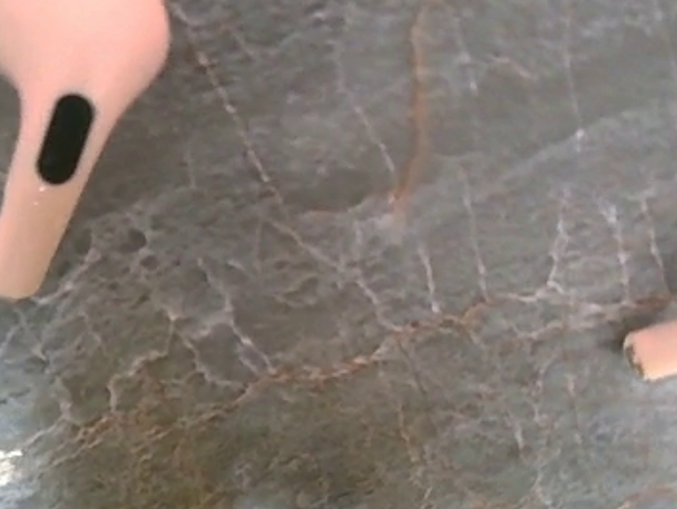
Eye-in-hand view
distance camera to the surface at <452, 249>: 8.2 cm.
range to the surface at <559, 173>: 8.2 cm.
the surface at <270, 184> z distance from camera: 7.6 cm.
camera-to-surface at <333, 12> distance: 7.2 cm.
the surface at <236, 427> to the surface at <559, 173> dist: 4.5 cm.
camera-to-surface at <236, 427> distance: 8.4 cm.
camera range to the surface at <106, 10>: 5.8 cm.
